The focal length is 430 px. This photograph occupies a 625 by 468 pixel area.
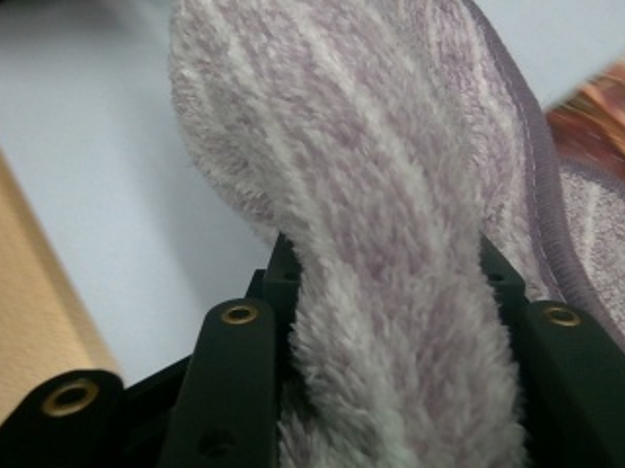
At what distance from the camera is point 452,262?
0.073 metres

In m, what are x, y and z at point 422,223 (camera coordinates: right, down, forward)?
(0.019, -0.002, 0.073)

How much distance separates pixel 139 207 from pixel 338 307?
3.91 inches

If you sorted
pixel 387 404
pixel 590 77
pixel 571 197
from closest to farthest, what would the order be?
pixel 387 404
pixel 571 197
pixel 590 77

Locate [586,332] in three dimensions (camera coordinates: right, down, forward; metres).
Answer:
(0.044, 0.016, 0.064)

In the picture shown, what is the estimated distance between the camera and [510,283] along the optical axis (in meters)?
0.076

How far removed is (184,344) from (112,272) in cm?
3.3

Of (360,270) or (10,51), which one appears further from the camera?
(10,51)

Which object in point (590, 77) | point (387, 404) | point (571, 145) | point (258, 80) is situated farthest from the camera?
point (590, 77)

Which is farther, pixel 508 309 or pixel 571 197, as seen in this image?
pixel 571 197

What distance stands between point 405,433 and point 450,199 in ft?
0.137

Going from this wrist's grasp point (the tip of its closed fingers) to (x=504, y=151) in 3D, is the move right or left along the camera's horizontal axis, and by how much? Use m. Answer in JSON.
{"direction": "right", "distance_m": 0.038}

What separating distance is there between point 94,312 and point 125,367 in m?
0.020

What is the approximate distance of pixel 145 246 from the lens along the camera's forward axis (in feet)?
0.451

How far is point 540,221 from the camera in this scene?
0.105 m

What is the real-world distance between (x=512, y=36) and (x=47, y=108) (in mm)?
190

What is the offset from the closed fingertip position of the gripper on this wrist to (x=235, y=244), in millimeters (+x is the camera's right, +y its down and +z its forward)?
(-41, -3, 27)

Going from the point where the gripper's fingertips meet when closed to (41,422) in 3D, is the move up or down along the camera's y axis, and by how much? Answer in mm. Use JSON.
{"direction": "down", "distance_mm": 17}

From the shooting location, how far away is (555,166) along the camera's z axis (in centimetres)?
11.6

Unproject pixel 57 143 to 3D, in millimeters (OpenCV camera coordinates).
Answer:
(-91, -33, 158)

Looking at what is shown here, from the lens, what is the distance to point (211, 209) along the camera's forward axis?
145 mm

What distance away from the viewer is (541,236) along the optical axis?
0.103 m

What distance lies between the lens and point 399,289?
2.74 inches

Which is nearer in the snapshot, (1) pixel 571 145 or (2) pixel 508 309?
(2) pixel 508 309

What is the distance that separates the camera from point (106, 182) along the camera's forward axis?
0.149 meters

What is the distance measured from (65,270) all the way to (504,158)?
136 mm

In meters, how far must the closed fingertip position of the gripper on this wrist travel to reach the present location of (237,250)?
0.048
